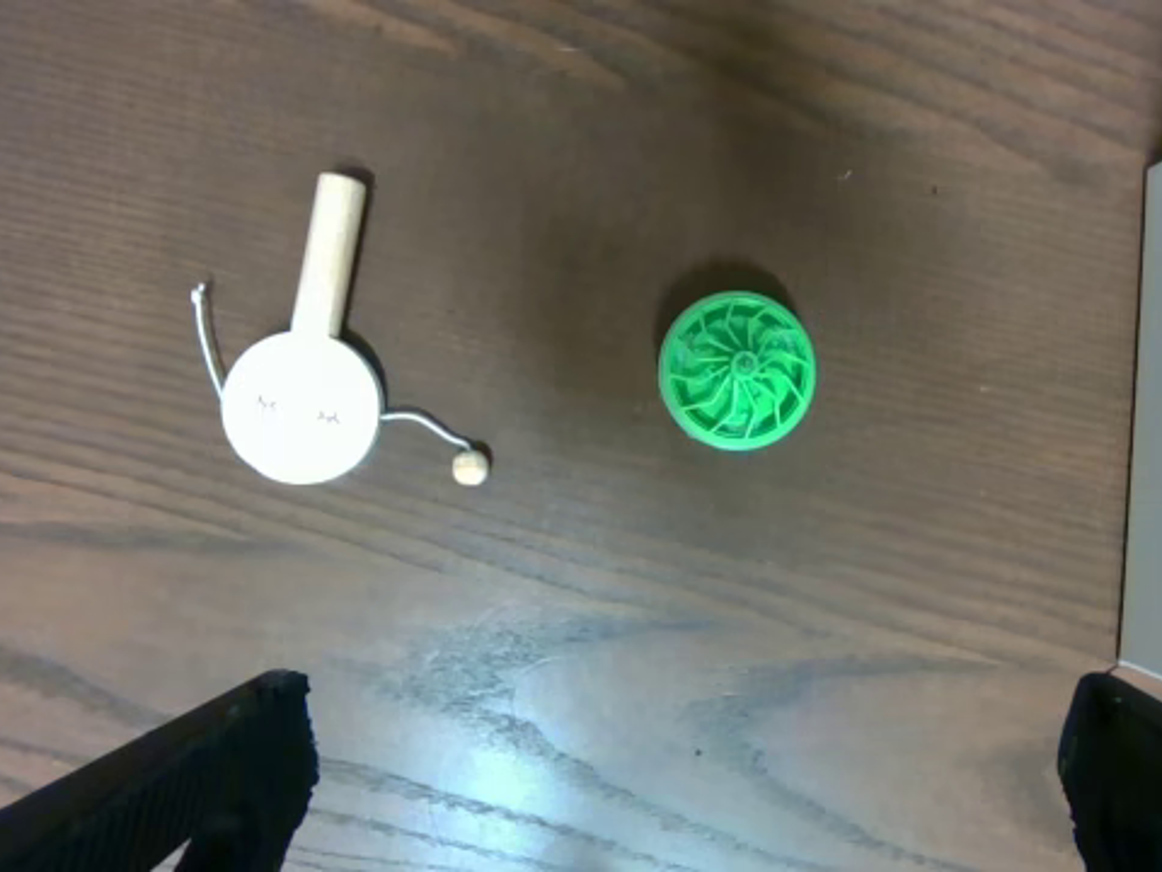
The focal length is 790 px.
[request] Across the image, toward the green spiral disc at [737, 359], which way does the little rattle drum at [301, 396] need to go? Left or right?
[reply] right
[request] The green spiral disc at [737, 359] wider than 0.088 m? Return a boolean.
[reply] false
